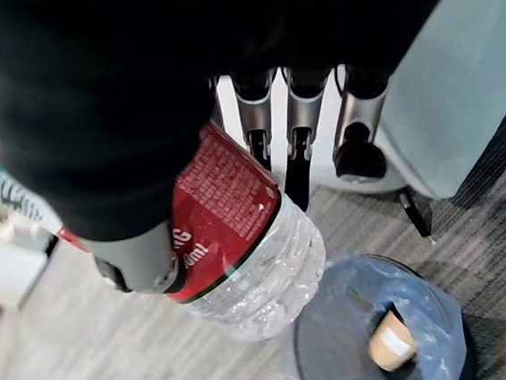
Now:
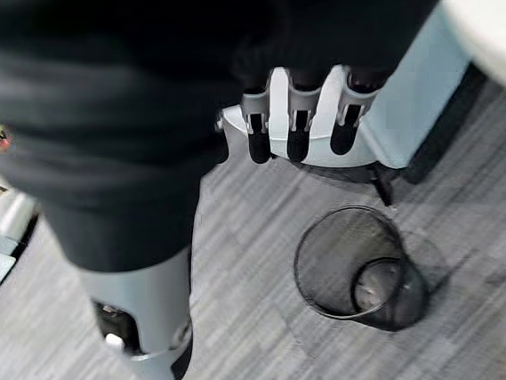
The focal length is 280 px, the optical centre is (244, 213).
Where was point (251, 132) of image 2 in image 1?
moved
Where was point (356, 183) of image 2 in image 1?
[384, 203]
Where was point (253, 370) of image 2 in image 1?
out of view
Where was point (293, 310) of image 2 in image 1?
hidden
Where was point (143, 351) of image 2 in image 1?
on the gripper
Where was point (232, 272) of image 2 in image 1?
hidden
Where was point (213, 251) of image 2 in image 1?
hidden
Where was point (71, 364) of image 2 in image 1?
[88, 375]
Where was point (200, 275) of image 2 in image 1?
hidden
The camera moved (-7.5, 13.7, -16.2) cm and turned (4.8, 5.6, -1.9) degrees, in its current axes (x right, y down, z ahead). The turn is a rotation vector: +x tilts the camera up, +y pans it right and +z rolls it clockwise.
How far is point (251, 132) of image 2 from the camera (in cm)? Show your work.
Same point in image 1: it moved, so can't triangulate
Estimated depth ~ 17.0 cm
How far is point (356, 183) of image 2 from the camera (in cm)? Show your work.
Same point in image 1: (384, 203)
Lens distortion: small
Without the rotation = (384, 203) rotated by (-4.8, -5.6, 1.9) degrees = (351, 230)
Disparity in y = 230 - 183 = 47 px
Pixels from centre = 230 - 213 = 17 px
Depth = (focal length * move down - pixels from centre * move ahead) / disparity = (280 * 13.7 - 17 * (-16.2)) / 47 = (3836 - (-275.4)) / 47 = 4111.4 / 47 = 87.5 cm
